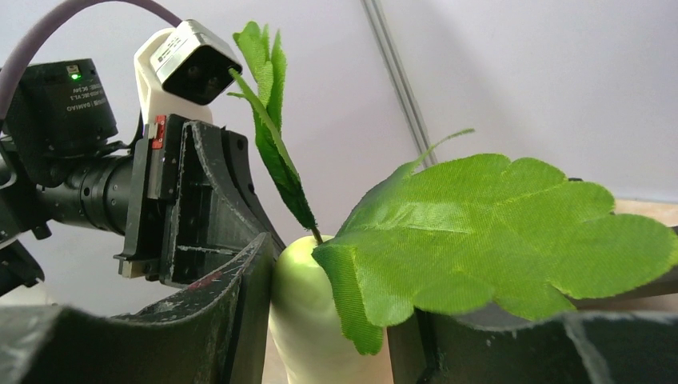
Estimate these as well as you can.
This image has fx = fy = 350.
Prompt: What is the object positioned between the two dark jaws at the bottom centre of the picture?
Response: A pale radish with leaves, apparently artificial.

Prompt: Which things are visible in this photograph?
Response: The view contains a pale radish with leaves, black gripper jaws, a robotic arm with a small camera, a cable, and a plain wall.

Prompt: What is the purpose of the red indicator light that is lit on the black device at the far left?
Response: The lit indicator is green, not red.

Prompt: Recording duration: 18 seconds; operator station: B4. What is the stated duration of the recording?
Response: 18 seconds.

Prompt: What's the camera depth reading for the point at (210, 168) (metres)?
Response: The depth is 0.202 metres.

